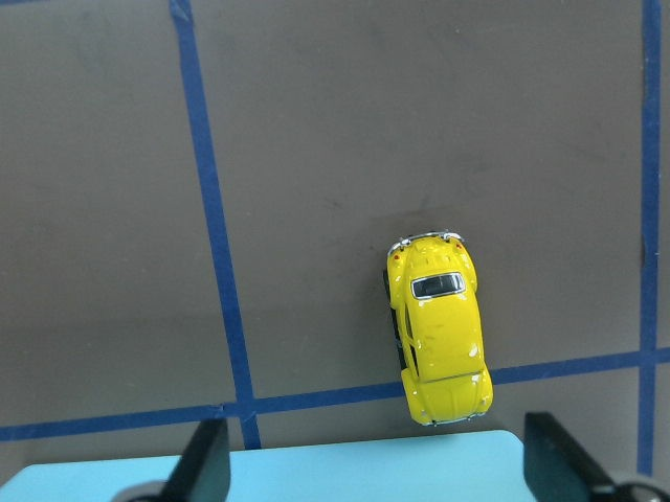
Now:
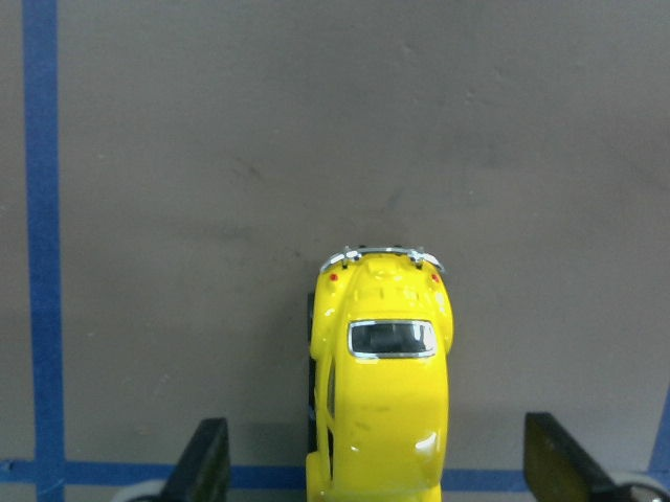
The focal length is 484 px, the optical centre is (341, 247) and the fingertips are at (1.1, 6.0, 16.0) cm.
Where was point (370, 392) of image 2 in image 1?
[430, 317]
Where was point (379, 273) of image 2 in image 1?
[423, 249]
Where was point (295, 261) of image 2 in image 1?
[371, 253]
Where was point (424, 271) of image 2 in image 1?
[451, 243]
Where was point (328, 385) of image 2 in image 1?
[405, 321]
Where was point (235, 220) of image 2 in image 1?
[330, 235]
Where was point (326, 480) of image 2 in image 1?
[415, 379]
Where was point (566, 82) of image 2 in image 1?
[520, 108]
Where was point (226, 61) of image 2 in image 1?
[309, 144]
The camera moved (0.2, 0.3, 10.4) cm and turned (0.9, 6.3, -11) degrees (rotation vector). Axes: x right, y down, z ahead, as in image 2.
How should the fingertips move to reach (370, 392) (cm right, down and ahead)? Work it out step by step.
Match in image 1: (430, 317)
Lens distortion: small
With the camera's turn undone = (430, 317) rotated by (-0.9, -6.3, 11) degrees = (361, 334)
Disparity in y = 334 - 392 = -58 px
Pixels from centre = 334 - 247 = 87 px
Depth = (focal length · move down - pixels from centre · move ahead) / disparity = (484 · 0.3 - 87 · 10.4) / (-58) = (145.2 - 904.8) / (-58) = -759.6 / (-58) = 13.1 cm
Right of the camera = (x - centre x) · depth / focal length = (370 - 341) · 13.1 / 484 = 0.8 cm
Down from the camera = (y - centre y) · depth / focal length = (392 - 247) · 13.1 / 484 = 3.9 cm
Offset = (right, down, depth) - fingertips = (0.8, 3.9, 13.1) - (1.1, 6.0, 16.0) = (-0.3, -2.1, -2.9) cm
Between the fingers? no
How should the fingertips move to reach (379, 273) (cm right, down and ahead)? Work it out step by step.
Match in image 1: (423, 249)
Lens distortion: small
With the camera's turn undone = (423, 249) rotated by (-0.9, -6.3, 11) degrees = (367, 267)
Disparity in x = 367 - 379 = -12 px
Pixels from centre = 367 - 341 = 26 px
Depth = (focal length · move right - pixels from centre · move ahead) / disparity = (484 · 0.2 - 26 · 10.4) / (-12) = (96.8 - 270.4) / (-12) = -173.6 / (-12) = 14.5 cm
Right of the camera = (x - centre x) · depth / focal length = (379 - 341) · 14.5 / 484 = 1.1 cm
Down from the camera = (y - centre y) · depth / focal length = (273 - 247) · 14.5 / 484 = 0.8 cm
Offset = (right, down, depth) - fingertips = (1.1, 0.8, 14.5) - (1.1, 6.0, 16.0) = (0.0, -5.2, -1.5) cm
Between the fingers? no
